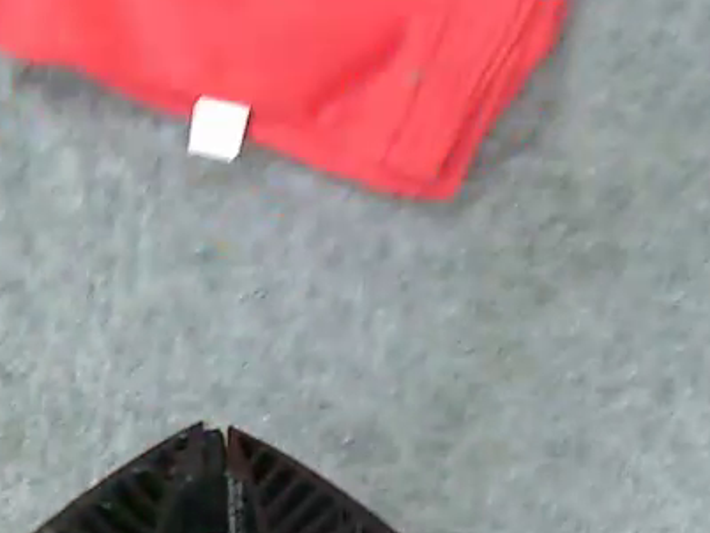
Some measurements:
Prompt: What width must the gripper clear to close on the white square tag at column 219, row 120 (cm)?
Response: 1.6 centimetres

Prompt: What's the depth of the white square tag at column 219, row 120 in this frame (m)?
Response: 0.239 metres

